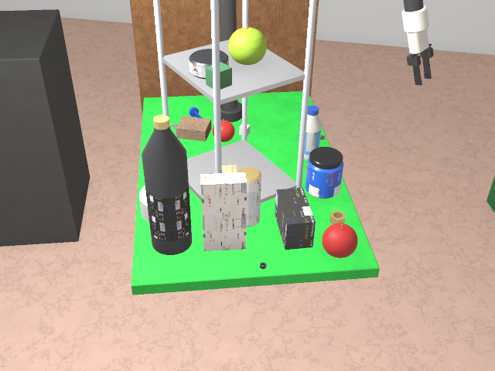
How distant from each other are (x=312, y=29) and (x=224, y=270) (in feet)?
1.735

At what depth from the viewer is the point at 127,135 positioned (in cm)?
325.1

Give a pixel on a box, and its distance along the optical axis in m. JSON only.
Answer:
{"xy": [295, 219], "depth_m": 1.248}

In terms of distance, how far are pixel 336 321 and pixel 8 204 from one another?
1385 mm

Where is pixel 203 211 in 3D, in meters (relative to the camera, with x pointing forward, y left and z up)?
(1.205, 0.091, -0.053)

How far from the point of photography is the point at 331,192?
1.411 m

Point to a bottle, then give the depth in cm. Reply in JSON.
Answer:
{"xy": [312, 131], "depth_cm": 150.5}

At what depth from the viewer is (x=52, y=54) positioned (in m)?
2.249

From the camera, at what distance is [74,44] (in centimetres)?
422.6

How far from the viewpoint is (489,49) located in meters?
4.138

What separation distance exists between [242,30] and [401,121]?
2.320 metres

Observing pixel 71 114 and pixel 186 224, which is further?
pixel 71 114

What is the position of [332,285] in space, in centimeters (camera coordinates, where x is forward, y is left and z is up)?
(236.4, -34.0, -40.2)

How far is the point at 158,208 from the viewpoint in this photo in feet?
3.898

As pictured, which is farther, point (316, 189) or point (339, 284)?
point (339, 284)

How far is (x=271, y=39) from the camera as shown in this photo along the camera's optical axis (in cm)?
175.3

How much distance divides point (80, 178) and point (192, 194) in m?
1.400

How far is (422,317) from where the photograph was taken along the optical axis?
223.8cm

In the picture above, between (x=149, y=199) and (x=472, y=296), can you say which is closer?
(x=149, y=199)
